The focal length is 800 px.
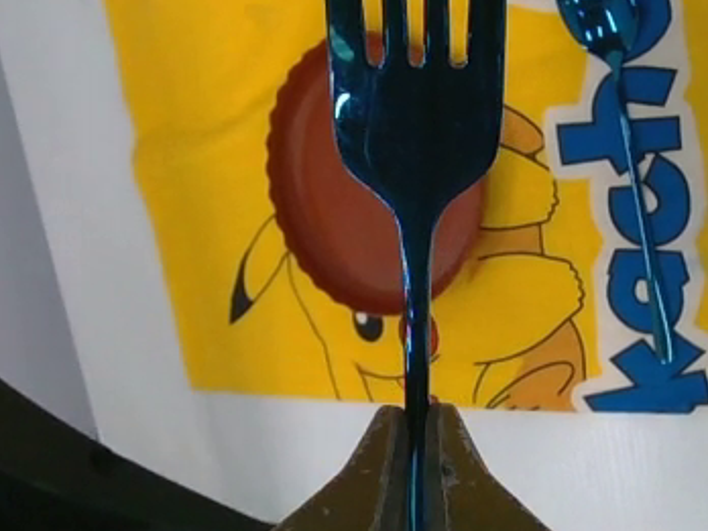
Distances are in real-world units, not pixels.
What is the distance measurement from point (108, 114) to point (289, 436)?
31.3 centimetres

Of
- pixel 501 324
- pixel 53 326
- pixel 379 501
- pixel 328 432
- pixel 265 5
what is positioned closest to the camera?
pixel 379 501

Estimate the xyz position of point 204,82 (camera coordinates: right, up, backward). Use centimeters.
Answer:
(-10.9, 13.4, -61.0)

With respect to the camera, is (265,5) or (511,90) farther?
(265,5)

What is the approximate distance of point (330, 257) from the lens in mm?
546

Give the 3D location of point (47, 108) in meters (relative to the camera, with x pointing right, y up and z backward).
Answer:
(-0.278, 0.143, -0.769)

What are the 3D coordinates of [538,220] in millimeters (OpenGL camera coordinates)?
(103, 25, -438)

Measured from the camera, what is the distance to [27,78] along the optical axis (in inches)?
30.85

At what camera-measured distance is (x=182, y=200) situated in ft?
2.152

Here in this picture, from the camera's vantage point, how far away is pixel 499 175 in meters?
0.451

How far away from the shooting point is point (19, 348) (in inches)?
34.40

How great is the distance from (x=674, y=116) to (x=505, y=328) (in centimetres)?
15.7

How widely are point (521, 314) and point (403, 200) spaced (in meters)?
0.351

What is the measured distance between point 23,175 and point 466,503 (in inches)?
34.92

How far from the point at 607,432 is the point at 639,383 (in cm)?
3.8

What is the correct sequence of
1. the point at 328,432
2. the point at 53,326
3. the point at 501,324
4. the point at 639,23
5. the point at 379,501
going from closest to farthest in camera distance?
the point at 379,501 → the point at 639,23 → the point at 501,324 → the point at 328,432 → the point at 53,326

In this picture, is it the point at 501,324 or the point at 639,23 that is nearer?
the point at 639,23

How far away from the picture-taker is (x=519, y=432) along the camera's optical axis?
0.475 m

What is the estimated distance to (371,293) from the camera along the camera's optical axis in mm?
524

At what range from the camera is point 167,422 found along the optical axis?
2.437ft

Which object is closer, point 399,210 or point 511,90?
point 399,210

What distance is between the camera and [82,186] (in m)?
0.756

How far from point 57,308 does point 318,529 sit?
34.56 inches
